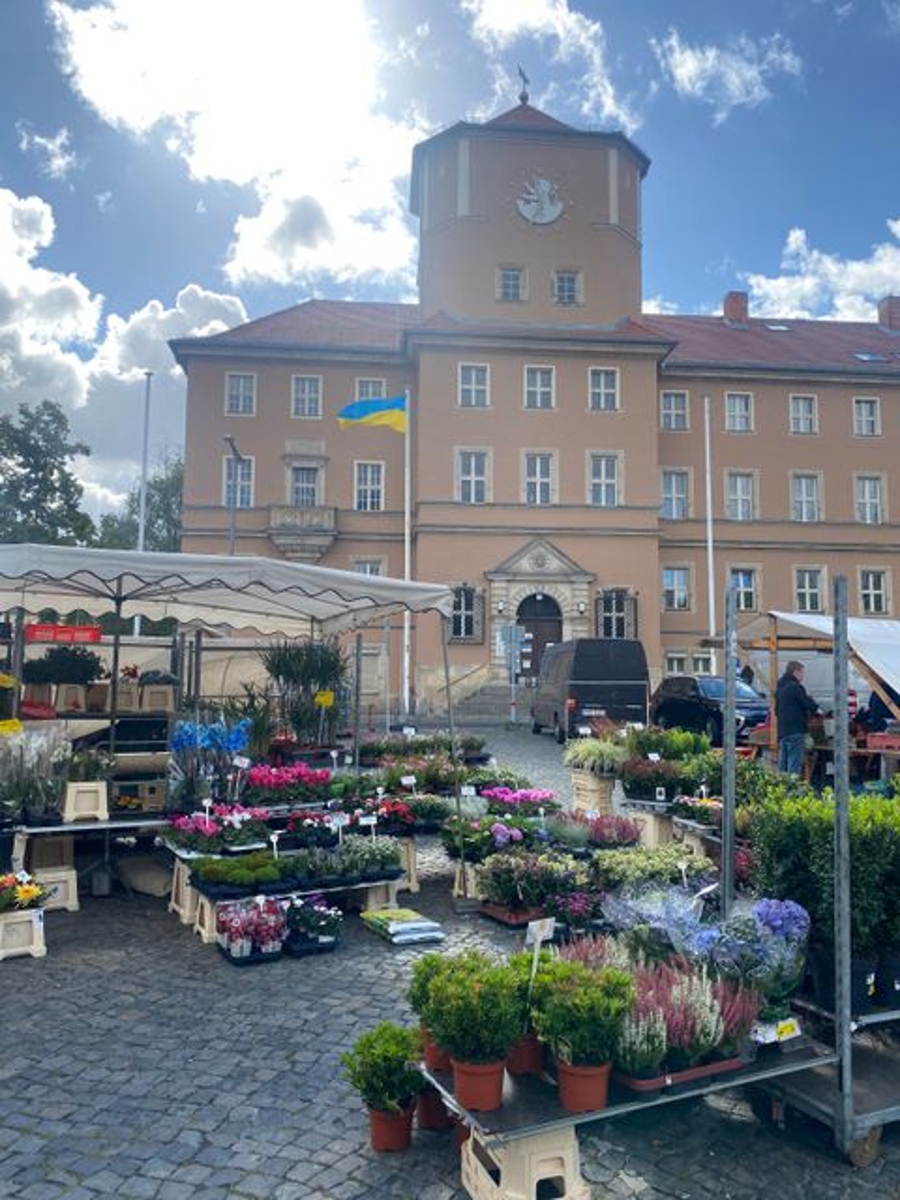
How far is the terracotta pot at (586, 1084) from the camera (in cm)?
340.0
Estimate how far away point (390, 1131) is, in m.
3.830
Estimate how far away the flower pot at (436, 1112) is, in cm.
400.8
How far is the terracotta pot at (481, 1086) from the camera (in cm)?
338.9
